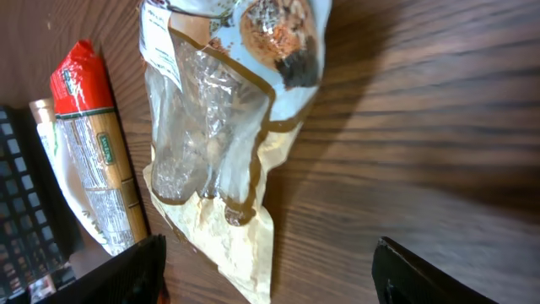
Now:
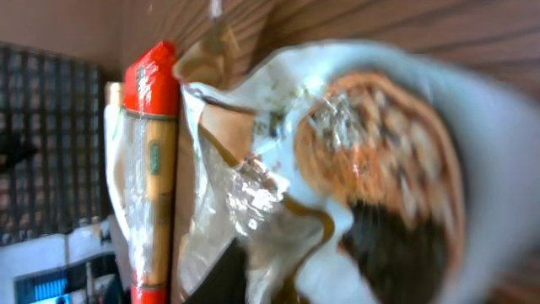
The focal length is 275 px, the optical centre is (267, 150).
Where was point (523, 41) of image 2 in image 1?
out of view
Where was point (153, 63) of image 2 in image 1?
[75, 64]
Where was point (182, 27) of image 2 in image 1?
[92, 26]
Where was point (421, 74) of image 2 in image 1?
out of view
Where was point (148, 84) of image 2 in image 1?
[76, 84]
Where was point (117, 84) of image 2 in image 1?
[42, 101]
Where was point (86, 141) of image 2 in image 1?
[18, 184]
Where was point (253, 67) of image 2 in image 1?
hidden
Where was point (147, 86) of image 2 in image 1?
[76, 86]
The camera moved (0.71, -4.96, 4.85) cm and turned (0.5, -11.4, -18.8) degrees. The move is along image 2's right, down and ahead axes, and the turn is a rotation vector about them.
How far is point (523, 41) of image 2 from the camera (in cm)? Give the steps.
In image 1: out of view, so can't triangulate
Depth by eye: about 6.1 cm
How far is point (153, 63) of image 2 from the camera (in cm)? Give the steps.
In image 1: (75, 64)
Lens distortion: small
Corrected for the turn = (75, 64) rotated by (-0.5, 11.4, 18.8) degrees = (179, 31)
Parallax in y = 31 - 63 = -32 px
Pixels from centre = 31 - 150 = -119 px
Depth = (focal length * move down - pixels from centre * move ahead) / parallax = (275 * (-4.96) - (-119) * 4.85) / (-32) = (-1364 - (-577.15)) / (-32) = -786.85 / (-32) = 24.6 cm
